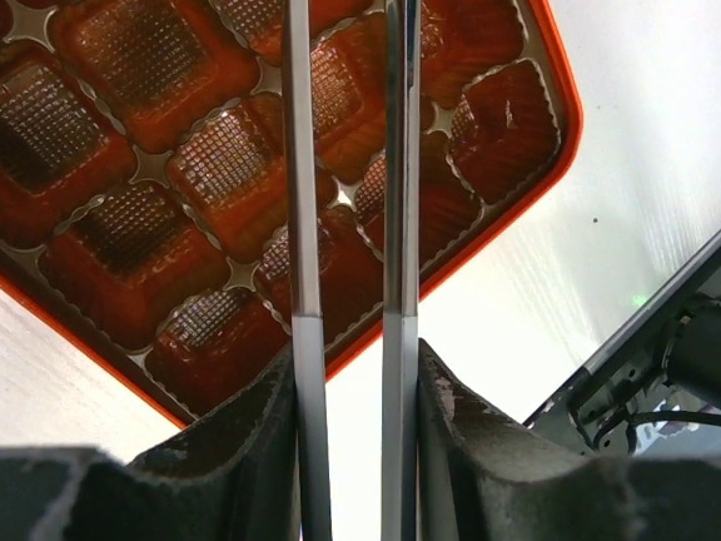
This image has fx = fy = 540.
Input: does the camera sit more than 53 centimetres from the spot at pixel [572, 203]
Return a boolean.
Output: false
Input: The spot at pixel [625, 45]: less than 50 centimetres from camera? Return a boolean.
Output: true
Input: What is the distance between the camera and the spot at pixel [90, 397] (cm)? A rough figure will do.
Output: ~22 centimetres
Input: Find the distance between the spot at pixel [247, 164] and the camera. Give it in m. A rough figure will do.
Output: ~0.20 metres
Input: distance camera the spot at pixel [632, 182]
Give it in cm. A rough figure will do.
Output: ~32 centimetres
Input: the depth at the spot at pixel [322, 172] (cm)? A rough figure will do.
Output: ~18 centimetres
